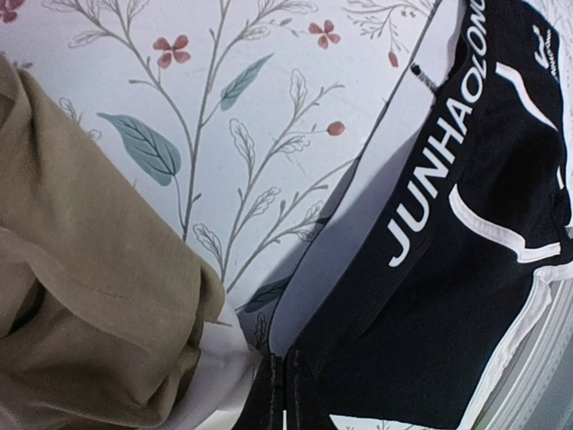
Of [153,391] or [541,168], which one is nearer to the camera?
[153,391]

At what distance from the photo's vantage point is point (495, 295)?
0.149 m

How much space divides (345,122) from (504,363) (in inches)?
8.95

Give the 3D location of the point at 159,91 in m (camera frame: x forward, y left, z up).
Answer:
(0.094, 0.043, 0.041)

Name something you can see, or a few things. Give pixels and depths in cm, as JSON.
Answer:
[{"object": "black fabric", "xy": [466, 270], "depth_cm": 13.5}]

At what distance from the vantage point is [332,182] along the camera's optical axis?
0.383ft

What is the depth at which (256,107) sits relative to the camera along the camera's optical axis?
105mm

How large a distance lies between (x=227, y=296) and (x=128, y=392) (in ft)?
0.165

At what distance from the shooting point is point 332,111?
115mm

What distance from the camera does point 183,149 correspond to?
0.098 m

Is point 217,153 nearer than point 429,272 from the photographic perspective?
Yes

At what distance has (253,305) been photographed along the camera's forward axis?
0.109 meters

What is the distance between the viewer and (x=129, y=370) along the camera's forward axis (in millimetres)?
79

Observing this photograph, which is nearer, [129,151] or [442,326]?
[129,151]

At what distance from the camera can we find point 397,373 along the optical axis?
12.7 centimetres

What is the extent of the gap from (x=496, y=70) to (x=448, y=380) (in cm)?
18.8

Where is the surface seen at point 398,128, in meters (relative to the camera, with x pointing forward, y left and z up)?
(0.127, -0.051, 0.037)

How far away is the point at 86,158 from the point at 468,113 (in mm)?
168
